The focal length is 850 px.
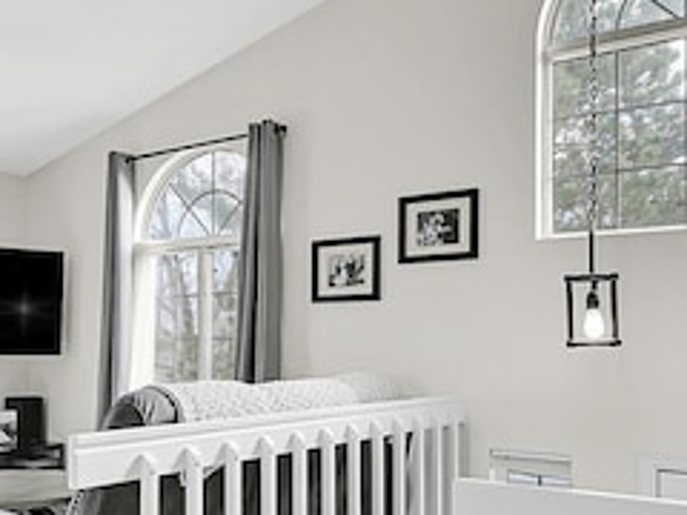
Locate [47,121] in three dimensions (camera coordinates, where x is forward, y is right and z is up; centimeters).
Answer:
(555, -198, 89)

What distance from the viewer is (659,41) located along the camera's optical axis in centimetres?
397

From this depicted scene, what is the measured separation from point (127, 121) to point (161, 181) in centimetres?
48

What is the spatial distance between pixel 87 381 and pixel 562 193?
352cm

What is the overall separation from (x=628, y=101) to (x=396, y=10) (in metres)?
1.26

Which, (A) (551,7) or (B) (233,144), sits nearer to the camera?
(A) (551,7)

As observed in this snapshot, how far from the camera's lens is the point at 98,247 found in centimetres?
588

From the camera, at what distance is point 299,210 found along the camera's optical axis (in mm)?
4727

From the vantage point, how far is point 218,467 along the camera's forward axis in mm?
2463

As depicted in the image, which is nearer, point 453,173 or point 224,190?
point 453,173

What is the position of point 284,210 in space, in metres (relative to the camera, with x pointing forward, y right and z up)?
(4.78, -0.35, 0.25)

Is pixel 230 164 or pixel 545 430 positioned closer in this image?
pixel 545 430

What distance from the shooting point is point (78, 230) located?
19.7 ft

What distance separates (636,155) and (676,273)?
0.57 metres

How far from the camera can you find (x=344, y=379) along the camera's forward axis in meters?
3.76

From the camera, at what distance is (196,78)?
208 inches

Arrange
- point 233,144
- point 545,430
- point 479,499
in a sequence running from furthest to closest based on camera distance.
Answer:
point 233,144
point 545,430
point 479,499

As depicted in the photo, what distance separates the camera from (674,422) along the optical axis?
11.8 ft

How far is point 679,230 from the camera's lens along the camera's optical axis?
12.1 feet

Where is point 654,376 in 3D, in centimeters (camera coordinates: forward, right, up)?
(365, 126, -51)

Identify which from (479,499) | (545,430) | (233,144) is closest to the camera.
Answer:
(479,499)

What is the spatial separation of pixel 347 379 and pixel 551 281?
1004 mm

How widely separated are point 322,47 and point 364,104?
456 mm
